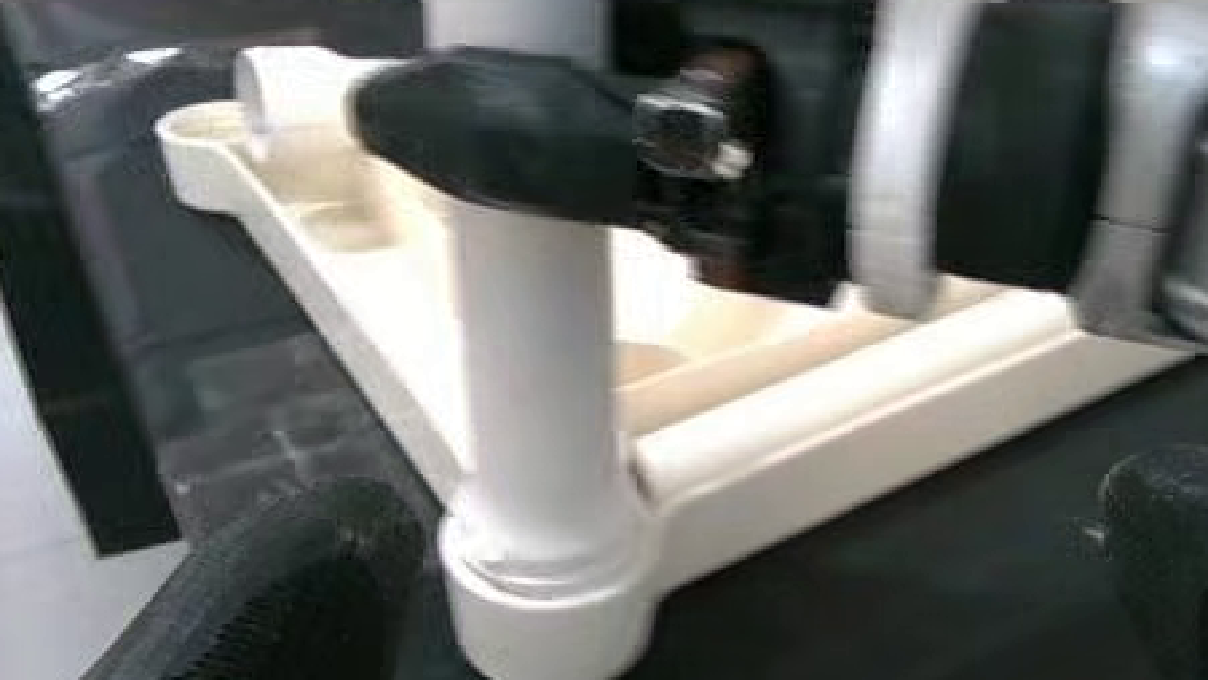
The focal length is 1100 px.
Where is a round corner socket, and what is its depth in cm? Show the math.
Pixel: (569, 641)
Edges: (452, 602), (655, 616)
Size in pixels = sqrt((655 - 452)**2 + (616 - 602)**2) = 203 px
Physical size ~ 5.1 cm
Distance from the camera = focal length * physical size / size in pixels = 1100 * 5.1 / 203 = 27.6 cm
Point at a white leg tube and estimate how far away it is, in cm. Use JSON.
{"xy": [547, 534], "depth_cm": 24.7}
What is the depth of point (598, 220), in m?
0.188
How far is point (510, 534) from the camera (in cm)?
24.8
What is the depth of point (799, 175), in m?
0.175
